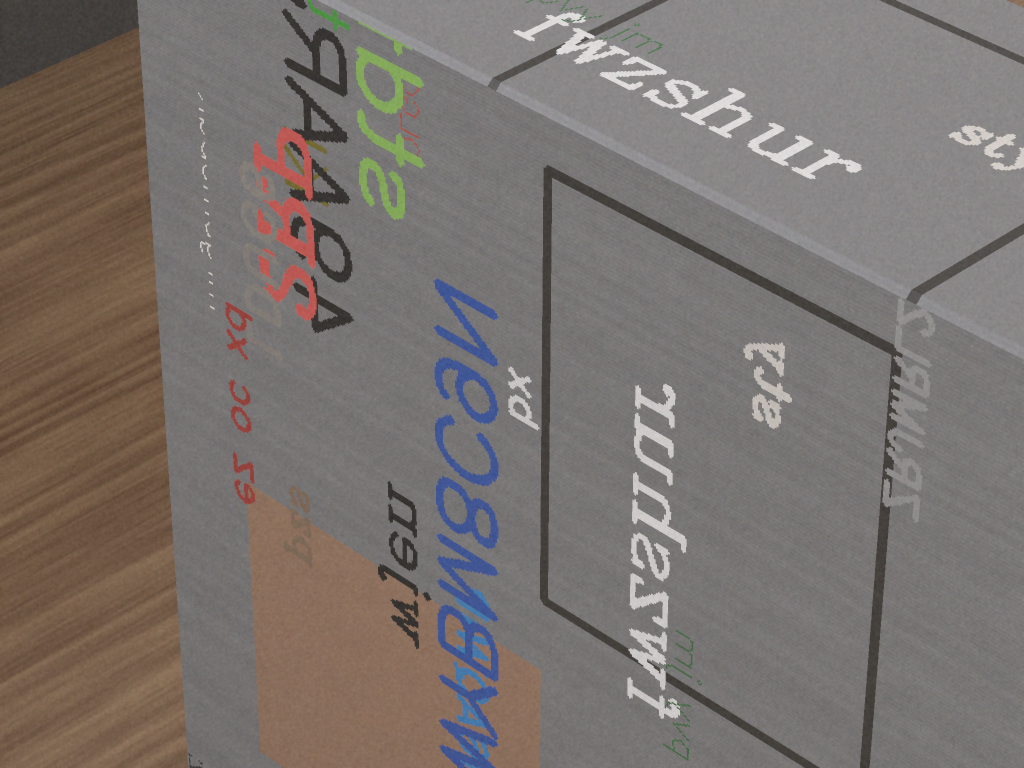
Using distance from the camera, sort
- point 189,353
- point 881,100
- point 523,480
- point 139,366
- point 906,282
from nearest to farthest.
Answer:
point 906,282 → point 881,100 → point 523,480 → point 189,353 → point 139,366

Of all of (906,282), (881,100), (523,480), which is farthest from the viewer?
(523,480)

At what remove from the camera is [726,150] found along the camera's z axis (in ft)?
1.199

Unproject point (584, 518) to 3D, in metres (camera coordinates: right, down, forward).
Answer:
(0.008, 0.015, 0.397)

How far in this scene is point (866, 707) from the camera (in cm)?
37.4

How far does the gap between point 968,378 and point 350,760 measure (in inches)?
5.59

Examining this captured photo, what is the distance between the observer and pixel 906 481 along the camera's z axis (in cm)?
35.4

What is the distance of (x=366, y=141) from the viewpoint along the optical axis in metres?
0.398

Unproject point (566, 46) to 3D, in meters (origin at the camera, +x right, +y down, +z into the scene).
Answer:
(0.006, -0.037, 0.384)

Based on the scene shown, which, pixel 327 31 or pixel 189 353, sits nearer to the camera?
pixel 327 31

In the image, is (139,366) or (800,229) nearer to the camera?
(800,229)

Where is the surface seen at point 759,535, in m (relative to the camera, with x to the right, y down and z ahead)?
(0.027, 0.016, 0.375)

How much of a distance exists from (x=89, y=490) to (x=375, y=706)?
382 mm

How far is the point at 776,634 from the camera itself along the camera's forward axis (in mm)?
380

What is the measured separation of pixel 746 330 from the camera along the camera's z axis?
363 millimetres

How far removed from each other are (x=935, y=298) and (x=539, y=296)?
0.059 m

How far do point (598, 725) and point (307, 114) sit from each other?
80 millimetres

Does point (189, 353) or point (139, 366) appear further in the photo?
point (139, 366)

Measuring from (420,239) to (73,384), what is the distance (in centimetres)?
46.8

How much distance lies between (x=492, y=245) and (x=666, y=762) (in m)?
0.065

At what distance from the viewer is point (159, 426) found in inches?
33.12

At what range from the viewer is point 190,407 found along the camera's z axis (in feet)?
1.476

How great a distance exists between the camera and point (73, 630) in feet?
2.547
